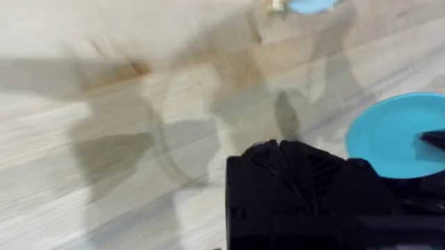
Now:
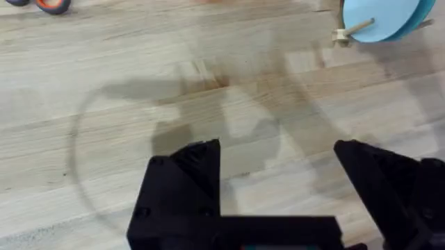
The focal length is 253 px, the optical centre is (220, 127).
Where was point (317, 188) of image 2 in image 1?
hidden
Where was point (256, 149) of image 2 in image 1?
[195, 152]
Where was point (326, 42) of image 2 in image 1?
[261, 11]
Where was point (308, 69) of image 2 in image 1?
[244, 46]
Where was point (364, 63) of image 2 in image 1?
[299, 38]
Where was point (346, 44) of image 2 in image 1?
[282, 15]
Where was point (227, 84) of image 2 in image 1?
[148, 69]
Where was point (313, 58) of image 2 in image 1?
[249, 32]
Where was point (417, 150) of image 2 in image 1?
[346, 124]
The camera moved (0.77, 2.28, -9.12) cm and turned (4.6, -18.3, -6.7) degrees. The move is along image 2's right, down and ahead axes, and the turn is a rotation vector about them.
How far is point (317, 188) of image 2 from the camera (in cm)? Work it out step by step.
Match in image 1: hidden, so can't triangulate
Depth ≈ 42.7 cm
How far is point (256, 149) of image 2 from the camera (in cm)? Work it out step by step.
Match in image 1: (195, 152)
Lens distortion: small
Without the rotation = (195, 152) rotated by (-4.6, 18.3, 6.7) degrees = (273, 175)
Disparity in y = 175 − 149 = 26 px
Pixels from centre = 175 − 127 = 48 px
Depth = (focal length × move down − pixels from centre × move ahead) / disparity = (253 × 2.28 − 48 × (-9.12)) / 26 = (576.84 − (-437.76)) / 26 = 1014.6 / 26 = 39.0 cm
